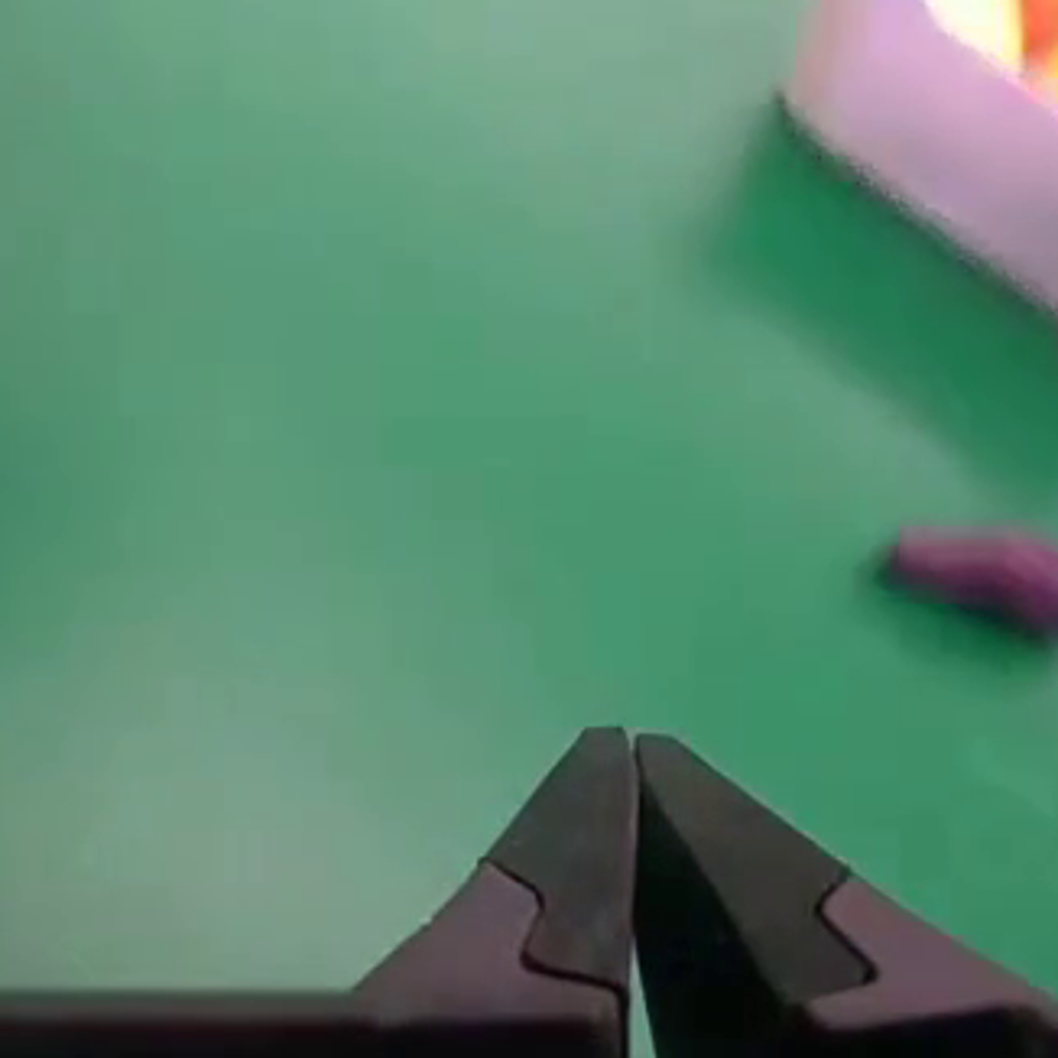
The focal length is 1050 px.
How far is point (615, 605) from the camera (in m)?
0.247
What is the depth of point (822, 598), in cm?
26.5
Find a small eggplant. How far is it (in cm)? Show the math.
Location: (1014, 579)
Edges: (986, 615), (1016, 533)
Apparent size = √((1016 - 986)² + (615 - 533)²) = 87 px
True size ≈ 2.3 cm
Distance = focal length × true size / apparent size = 1050 × 2.3 / 87 = 27.8 cm
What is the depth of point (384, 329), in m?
0.268
